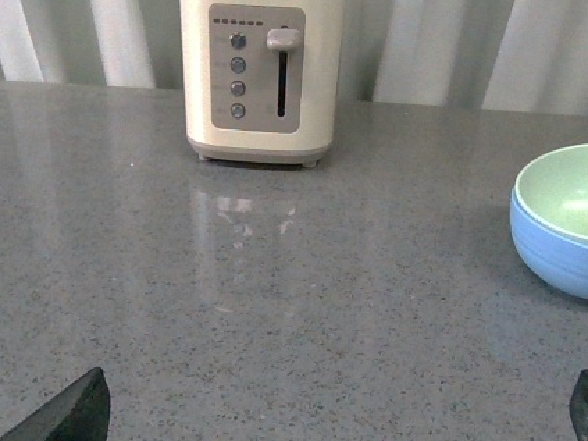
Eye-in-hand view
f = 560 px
Out of the spot at (143,78) and the spot at (345,152), the one further from the camera is the spot at (143,78).
The spot at (259,398) is at a depth of 29 cm.
The camera sees the spot at (370,88) at a depth of 82 cm.
From the camera, the spot at (460,194) is more distant than the spot at (495,434) by 27 cm.
